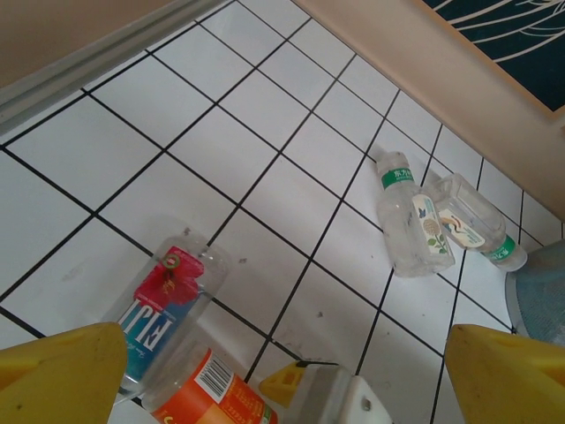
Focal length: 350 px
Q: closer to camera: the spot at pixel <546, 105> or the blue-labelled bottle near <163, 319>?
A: blue-labelled bottle near <163, 319>
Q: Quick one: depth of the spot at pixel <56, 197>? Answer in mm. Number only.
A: 310
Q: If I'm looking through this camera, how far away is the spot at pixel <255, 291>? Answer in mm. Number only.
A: 349
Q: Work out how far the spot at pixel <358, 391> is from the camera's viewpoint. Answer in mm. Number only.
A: 171
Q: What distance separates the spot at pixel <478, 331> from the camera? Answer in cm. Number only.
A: 8.3
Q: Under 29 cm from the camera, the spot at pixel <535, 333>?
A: no
